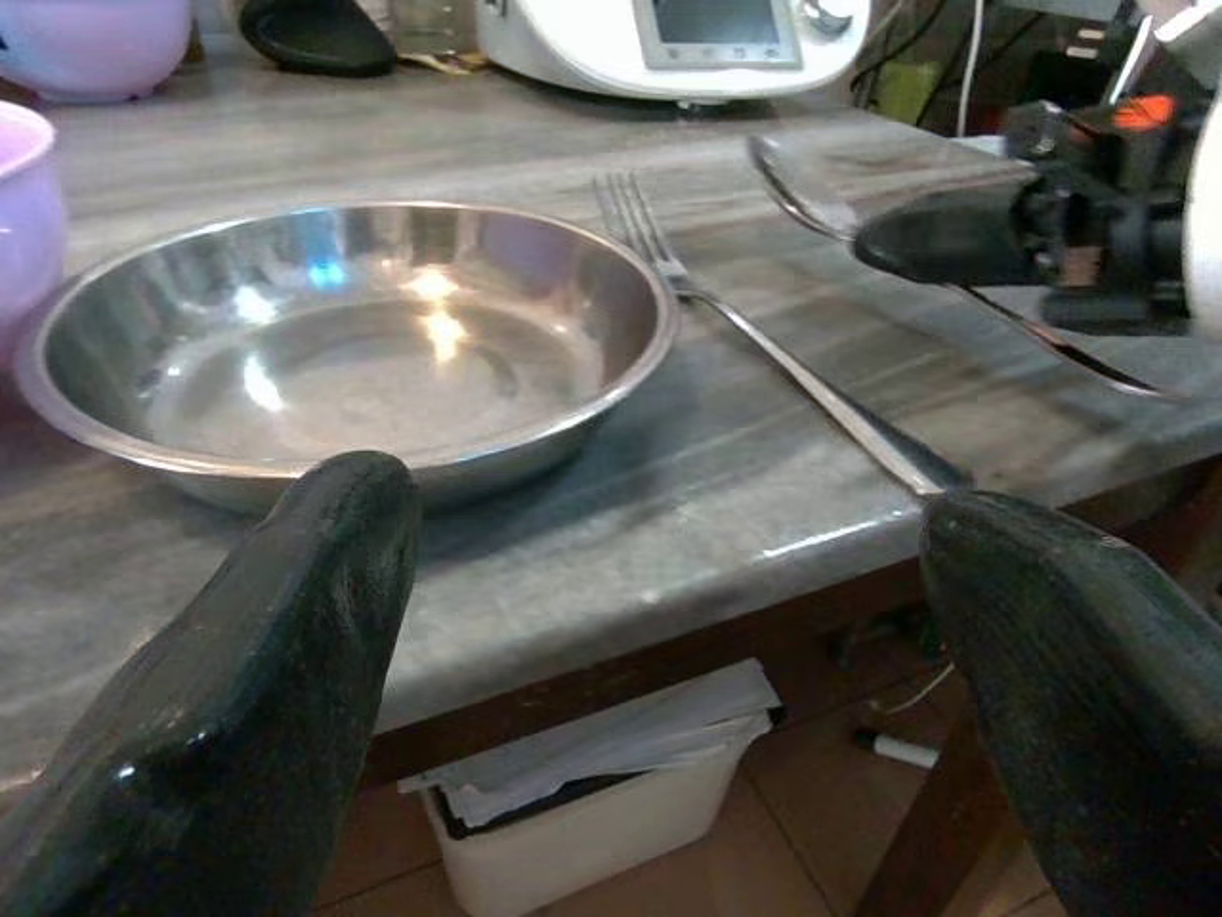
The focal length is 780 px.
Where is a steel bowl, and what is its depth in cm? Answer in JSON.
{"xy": [455, 339], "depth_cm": 24.2}
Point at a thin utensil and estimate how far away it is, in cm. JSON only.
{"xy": [905, 457], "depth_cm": 21.2}
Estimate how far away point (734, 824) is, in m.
0.873
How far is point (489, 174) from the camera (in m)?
0.399
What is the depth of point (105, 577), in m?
0.164
